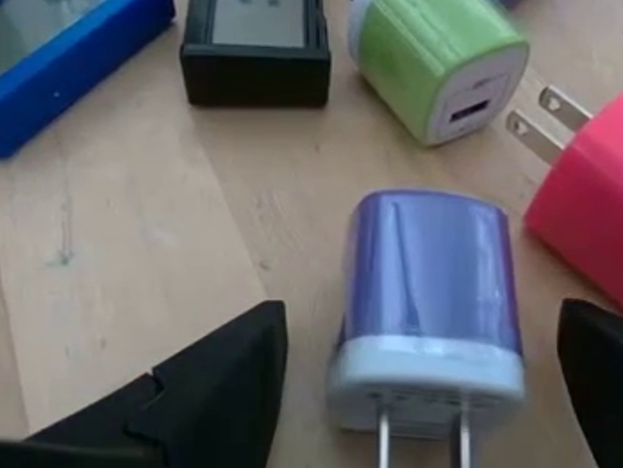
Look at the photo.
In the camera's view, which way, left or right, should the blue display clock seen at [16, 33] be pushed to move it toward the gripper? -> right
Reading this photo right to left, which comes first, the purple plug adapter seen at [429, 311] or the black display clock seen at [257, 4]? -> the purple plug adapter
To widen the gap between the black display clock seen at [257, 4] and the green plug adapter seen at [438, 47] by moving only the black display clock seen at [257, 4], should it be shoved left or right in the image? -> left
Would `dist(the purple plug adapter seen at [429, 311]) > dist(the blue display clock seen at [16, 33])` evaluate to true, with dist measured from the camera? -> no
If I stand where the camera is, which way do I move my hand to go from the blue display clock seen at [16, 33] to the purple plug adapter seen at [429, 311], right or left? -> right
